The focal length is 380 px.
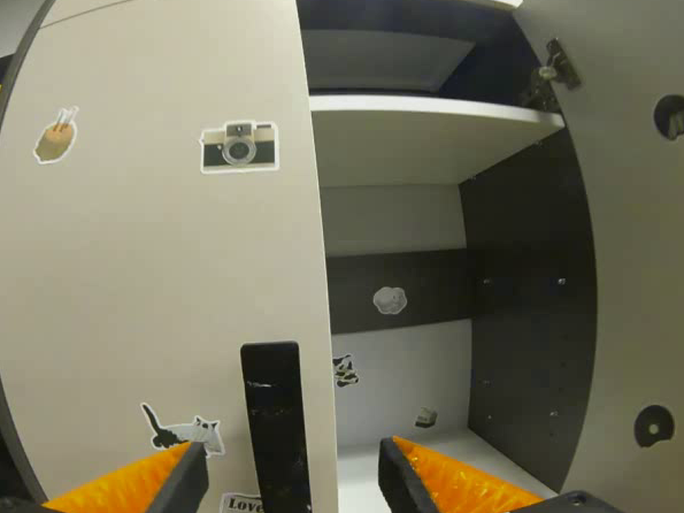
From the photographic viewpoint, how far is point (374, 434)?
1.741ft

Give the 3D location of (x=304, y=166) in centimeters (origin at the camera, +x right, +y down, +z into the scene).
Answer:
(-2.2, -6.4, 22.1)

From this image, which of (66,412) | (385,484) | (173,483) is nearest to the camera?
(173,483)

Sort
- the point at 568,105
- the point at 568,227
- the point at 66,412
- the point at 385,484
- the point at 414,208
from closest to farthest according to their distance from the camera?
the point at 385,484
the point at 66,412
the point at 568,105
the point at 568,227
the point at 414,208

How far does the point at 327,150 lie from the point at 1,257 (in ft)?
1.050

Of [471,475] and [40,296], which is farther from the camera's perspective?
[40,296]

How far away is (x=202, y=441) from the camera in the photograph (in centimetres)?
20.1

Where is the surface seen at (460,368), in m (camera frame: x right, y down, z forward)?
(0.198, 0.202, 0.553)

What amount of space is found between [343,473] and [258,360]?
1.301 feet

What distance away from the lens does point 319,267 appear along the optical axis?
0.217 m

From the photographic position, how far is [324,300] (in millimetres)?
217

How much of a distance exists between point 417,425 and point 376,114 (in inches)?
20.59

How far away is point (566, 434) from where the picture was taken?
301 mm

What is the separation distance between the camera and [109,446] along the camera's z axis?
18.9 cm

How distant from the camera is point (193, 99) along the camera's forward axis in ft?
0.704

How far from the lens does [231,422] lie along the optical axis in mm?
204

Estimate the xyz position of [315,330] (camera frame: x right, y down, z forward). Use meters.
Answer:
(-0.015, 0.050, 0.215)

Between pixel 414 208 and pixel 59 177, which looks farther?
pixel 414 208

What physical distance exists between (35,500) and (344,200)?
0.569 m

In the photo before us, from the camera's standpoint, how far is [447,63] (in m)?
0.447

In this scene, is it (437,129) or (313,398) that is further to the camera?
(437,129)
